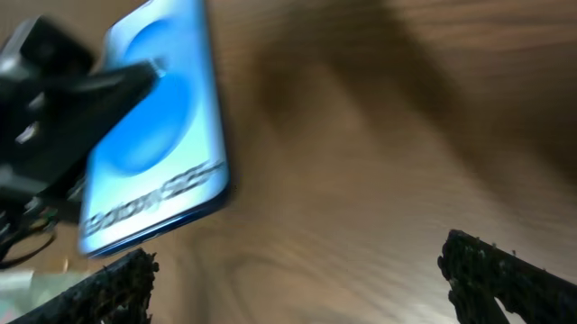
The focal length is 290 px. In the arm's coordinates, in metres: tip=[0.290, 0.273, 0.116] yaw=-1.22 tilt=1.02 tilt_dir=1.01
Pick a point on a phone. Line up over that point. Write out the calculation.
Phone: pixel (159, 174)
Going straight down, the gripper lands at: (426, 261)
Error right in the image ≈ -0.038 m
Error up in the image ≈ 0.033 m
Image right, in the arm's axes = (cos(yaw), sin(yaw)) = (cos(-1.22), sin(-1.22)) = (0.344, -0.939)
Image up, in the arm's axes = (-sin(yaw), cos(yaw)) = (0.939, 0.344)
Move = error right × image right + error up × image up = -0.038 × (0.344, -0.939) + 0.033 × (0.939, 0.344) = (0.018, 0.047) m
Goal = tip + move = (0.290, 0.273) + (0.018, 0.047) = (0.308, 0.320) m
Length of the move = √(0.018² + 0.047²) = 0.050 m
Lined up already (within 0.02 m)? 0.050 ≥ 0.02, so no
